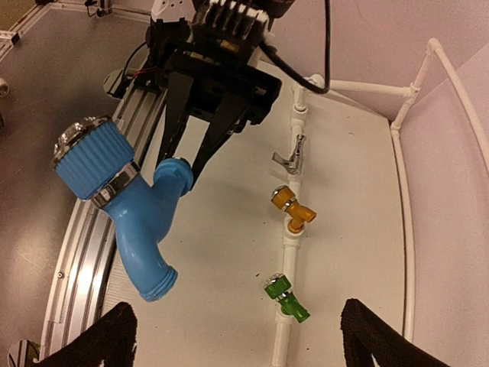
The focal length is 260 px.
Turned upside down, would this picture show the yellow faucet at x=294, y=208 on the gripper's right? Answer: No.
Turning the photo 90 degrees so its left edge becomes the bottom, would the green faucet at x=284, y=297 be below or above the gripper? Answer: Above.
